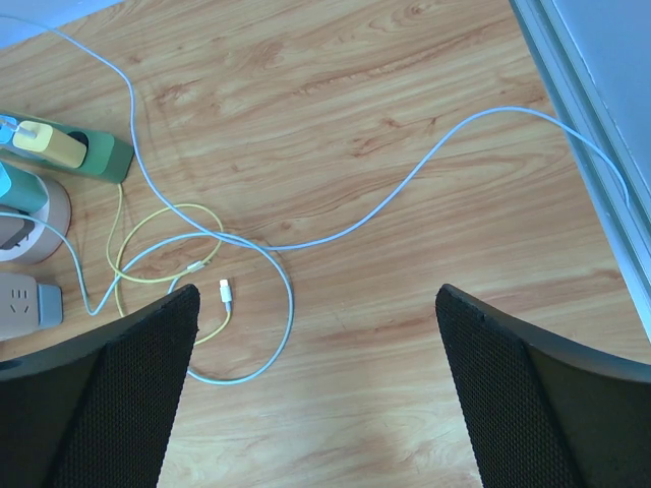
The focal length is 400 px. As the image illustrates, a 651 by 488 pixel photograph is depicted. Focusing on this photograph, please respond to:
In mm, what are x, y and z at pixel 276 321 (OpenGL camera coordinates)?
(-41, -73, -361)

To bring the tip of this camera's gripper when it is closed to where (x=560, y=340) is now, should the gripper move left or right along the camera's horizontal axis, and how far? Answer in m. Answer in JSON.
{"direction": "right", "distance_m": 0.058}

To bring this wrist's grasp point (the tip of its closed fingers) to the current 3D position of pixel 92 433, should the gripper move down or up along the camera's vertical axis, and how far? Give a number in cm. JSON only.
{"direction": "down", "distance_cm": 1.9}

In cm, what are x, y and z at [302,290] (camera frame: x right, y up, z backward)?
(-1.7, -4.4, -36.1)

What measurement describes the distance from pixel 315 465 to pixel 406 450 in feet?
0.252

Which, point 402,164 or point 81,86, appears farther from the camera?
point 81,86

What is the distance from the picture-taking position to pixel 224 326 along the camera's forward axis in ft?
1.207

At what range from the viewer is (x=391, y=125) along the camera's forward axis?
376 mm

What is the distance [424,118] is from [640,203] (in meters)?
0.195

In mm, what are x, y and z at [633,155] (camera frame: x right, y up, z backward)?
(272, 76, -339)

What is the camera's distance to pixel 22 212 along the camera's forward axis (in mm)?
390

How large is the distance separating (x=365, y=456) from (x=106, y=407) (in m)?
0.290

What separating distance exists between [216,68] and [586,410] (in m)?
0.453

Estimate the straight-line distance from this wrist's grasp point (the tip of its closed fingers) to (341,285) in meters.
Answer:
0.208

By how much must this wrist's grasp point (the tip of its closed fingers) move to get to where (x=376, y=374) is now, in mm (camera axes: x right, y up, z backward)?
(48, -92, -185)

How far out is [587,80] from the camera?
14.11 inches

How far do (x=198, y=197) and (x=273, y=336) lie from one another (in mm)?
160

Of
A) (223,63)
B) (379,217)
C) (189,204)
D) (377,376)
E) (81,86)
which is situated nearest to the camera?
(377,376)

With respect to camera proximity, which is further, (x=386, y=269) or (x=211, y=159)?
(x=211, y=159)

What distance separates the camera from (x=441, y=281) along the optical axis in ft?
1.112

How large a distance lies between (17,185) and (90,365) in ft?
1.275

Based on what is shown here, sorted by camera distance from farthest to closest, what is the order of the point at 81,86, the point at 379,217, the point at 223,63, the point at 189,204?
the point at 81,86 > the point at 223,63 > the point at 189,204 > the point at 379,217

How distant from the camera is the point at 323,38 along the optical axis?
409mm

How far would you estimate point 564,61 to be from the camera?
0.365 meters

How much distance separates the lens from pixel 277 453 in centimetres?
33.8

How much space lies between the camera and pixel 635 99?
33.0 cm

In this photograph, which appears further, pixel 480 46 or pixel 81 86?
pixel 81 86
